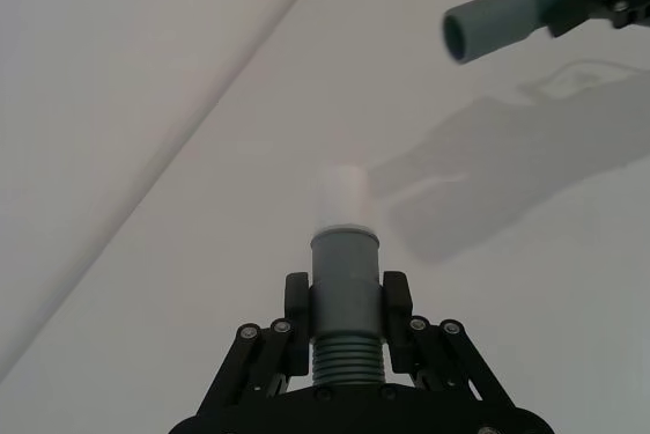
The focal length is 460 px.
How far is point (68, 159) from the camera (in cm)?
35.4
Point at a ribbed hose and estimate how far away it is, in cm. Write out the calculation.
Position in the image: (345, 358)
Endpoints: (313, 359), (381, 358)
Apparent size = √((381 - 313)² + (359 - 358)²) = 68 px
Real size ≈ 2.3 cm
Distance = focal length × real size / apparent size = 460 × 2.3 / 68 = 15.6 cm
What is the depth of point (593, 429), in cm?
20.9
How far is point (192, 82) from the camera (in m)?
0.43
